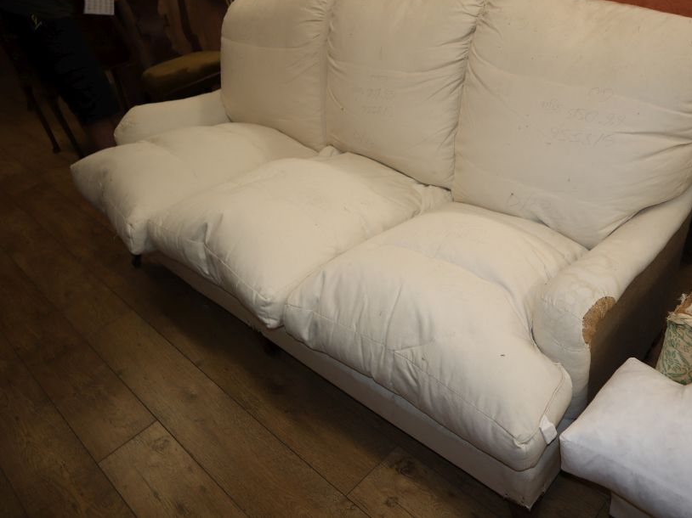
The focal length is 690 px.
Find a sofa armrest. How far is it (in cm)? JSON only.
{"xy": [602, 287], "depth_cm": 133.6}
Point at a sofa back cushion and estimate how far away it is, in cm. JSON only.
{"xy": [587, 107], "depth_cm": 151.9}
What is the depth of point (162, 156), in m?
2.181
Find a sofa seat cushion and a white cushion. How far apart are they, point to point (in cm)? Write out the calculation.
Sofa seat cushion: at (447, 323), depth ≈ 138.3 cm
White cushion: at (286, 223), depth ≈ 174.7 cm
Gap across the image ≈ 44.7 cm
Depth gap = 174.7 − 138.3 = 36.4 cm
Total distance = √(gap across the image² + depth gap²) = √(44.7² + 36.4²) = 57.6 cm
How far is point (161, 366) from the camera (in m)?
2.102
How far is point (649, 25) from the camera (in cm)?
148.4
